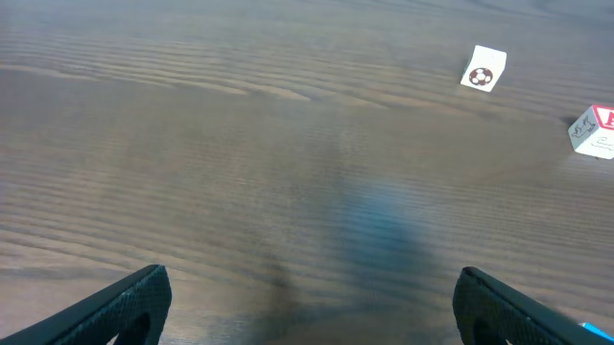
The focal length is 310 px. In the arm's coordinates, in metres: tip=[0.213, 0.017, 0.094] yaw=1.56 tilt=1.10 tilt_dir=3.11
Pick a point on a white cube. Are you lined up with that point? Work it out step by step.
White cube: pixel (591, 129)
Spot straight below the gripper: (301, 341)
Offset right in the image ≈ 0.237 m
Offset up in the image ≈ 0.153 m
Image right, in the arm's axes = (cos(yaw), sin(yaw)) = (cos(1.56), sin(1.56)) = (0.011, 1.000)
Image up, in the arm's axes = (-sin(yaw), cos(yaw)) = (-1.000, 0.011)
Move = offset right × image right + offset up × image up = 0.237 × (0.011, 1.000) + 0.153 × (-1.000, 0.011) = (-0.150, 0.239) m
Goal = tip + move = (0.213, 0.017) + (-0.150, 0.239) = (0.063, 0.256) m
Distance to move = √((-0.150)² + 0.239²) = 0.282 m
Lined up (within 0.02 m)? 0.282 ≥ 0.02, so no
